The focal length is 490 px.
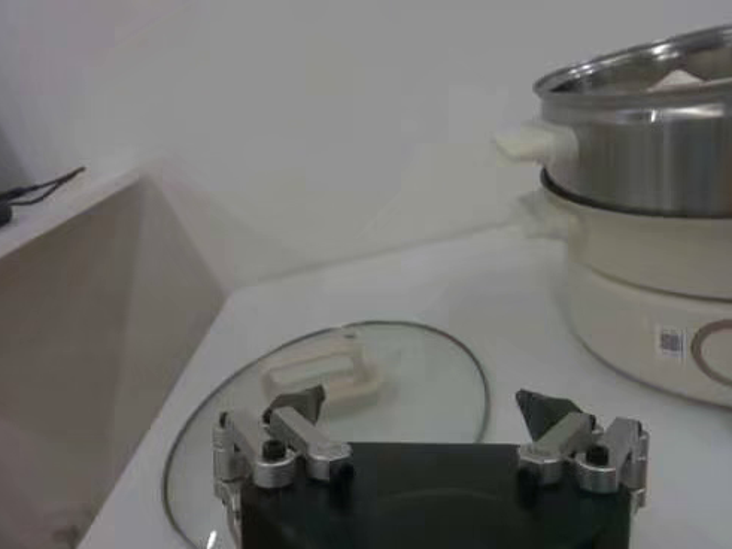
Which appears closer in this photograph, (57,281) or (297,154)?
(297,154)

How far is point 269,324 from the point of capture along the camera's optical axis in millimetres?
623

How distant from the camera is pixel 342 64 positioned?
0.628 meters

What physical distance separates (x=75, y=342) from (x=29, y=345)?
74mm

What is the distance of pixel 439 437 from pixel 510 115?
44.7 cm

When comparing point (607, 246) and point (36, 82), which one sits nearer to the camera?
point (607, 246)

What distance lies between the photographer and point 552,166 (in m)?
0.365

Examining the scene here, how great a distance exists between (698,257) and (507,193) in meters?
0.417

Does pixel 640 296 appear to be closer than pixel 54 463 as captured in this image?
Yes

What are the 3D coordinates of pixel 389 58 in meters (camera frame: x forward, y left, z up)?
(0.620, -0.031, 0.273)

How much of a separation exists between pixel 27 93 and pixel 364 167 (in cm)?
44.7

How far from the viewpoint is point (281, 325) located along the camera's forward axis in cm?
61.1

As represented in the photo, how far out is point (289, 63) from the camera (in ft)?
2.073

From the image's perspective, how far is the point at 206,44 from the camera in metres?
0.629

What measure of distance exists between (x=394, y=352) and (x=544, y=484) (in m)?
0.350

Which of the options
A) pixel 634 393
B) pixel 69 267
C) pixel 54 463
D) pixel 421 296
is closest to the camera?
pixel 634 393

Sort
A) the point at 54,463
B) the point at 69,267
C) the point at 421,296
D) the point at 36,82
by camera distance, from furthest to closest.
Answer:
the point at 54,463
the point at 69,267
the point at 36,82
the point at 421,296

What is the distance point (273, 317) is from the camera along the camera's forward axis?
638 mm

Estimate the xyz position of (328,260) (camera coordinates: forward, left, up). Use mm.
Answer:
(740, 54, 21)

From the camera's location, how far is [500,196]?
2.242ft

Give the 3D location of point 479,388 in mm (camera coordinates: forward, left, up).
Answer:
(412, -97, -97)

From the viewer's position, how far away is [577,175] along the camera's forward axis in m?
0.326

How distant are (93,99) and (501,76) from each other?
53.4 cm
